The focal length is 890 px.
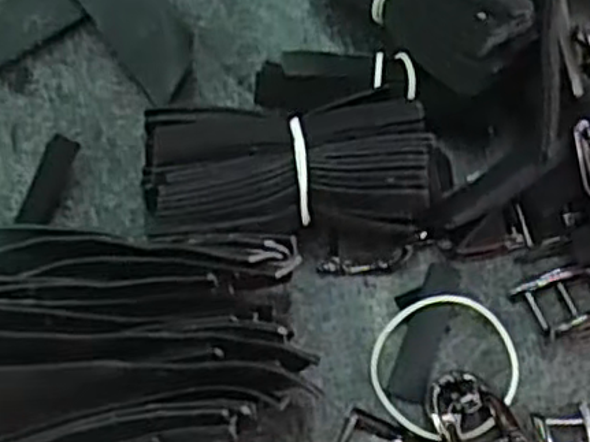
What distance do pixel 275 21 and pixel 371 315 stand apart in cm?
12.0

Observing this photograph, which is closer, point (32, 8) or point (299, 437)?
point (299, 437)

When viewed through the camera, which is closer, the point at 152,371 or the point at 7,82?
the point at 152,371

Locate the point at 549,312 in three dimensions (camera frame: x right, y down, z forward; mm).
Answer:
(83, 30, 289)

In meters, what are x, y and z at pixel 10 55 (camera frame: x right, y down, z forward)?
(-0.105, -0.061, 0.330)

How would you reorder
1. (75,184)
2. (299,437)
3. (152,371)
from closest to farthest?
(152,371) → (299,437) → (75,184)

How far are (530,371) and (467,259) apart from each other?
0.139ft

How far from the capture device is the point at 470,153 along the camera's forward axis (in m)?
0.311

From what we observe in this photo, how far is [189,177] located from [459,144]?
0.320ft

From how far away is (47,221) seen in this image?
306 millimetres

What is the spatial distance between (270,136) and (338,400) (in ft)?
0.285

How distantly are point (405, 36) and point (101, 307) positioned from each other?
5.49 inches

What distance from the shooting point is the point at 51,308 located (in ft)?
0.870

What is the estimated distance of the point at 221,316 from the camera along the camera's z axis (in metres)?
0.258

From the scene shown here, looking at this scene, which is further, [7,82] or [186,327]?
[7,82]

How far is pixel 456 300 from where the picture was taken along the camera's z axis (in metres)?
0.288

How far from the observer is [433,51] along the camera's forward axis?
0.992 ft

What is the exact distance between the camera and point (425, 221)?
286 millimetres

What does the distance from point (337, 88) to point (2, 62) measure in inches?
4.94

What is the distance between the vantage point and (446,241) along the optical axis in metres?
0.300

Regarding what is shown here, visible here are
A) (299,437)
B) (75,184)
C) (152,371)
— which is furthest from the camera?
(75,184)

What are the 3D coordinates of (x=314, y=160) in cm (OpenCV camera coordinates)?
(0.6, -1.9, 27.8)

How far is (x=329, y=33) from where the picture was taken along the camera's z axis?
0.336 m
